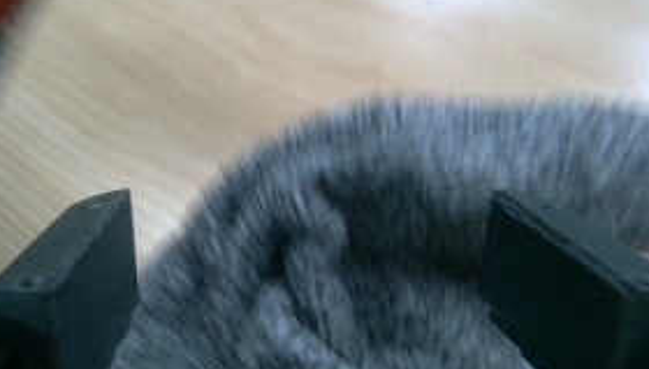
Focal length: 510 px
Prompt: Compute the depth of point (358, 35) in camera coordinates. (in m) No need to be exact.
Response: 0.27 meters, roughly.

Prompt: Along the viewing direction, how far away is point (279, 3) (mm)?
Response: That's 292 millimeters.

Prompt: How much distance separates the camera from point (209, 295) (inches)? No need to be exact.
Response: It's 5 inches away.

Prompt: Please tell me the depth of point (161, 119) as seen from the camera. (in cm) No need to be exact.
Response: Somewhere near 23 centimeters.

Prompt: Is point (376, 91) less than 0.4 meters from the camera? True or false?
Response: True.

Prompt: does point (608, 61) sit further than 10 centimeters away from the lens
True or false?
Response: True.

